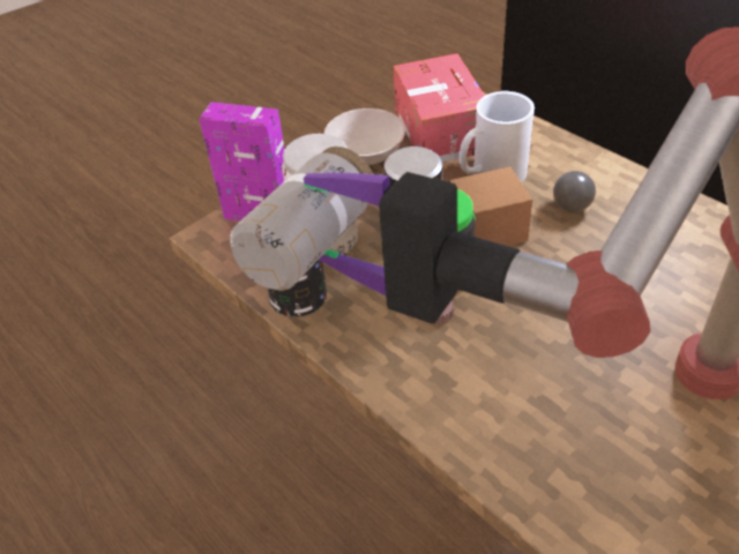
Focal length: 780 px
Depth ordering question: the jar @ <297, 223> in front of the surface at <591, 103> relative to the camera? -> yes
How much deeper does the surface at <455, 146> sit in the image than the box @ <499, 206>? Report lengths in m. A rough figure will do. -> roughly 0.17 m
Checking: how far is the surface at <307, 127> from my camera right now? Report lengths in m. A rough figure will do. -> roughly 2.82 m
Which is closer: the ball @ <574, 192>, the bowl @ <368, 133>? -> the ball
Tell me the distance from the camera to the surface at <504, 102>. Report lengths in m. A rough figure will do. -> roughly 1.11 m
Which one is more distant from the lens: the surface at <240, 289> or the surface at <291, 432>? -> the surface at <291, 432>
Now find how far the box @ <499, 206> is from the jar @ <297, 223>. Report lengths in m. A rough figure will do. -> roughly 0.41 m
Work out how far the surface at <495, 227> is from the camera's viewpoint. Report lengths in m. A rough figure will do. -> roughly 1.02 m
